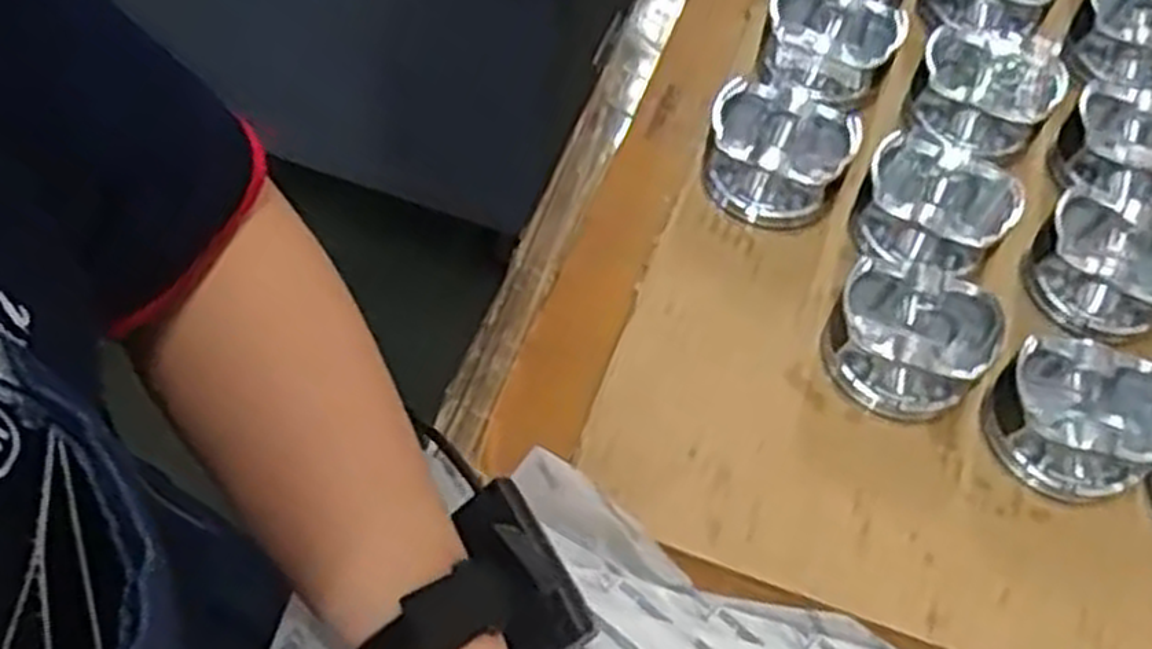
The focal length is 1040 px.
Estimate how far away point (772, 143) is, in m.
0.575
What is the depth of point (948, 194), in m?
0.553
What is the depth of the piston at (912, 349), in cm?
53.9
